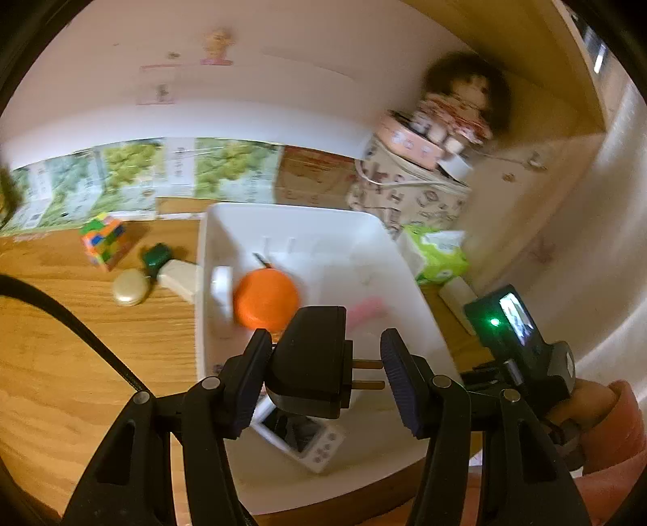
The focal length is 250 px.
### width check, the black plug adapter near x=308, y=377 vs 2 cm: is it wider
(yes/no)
Yes

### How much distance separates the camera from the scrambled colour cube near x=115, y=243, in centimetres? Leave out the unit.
25.0

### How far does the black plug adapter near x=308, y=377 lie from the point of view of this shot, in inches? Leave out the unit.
3.9

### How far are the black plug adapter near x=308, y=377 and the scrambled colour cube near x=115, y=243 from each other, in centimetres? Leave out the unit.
32.7

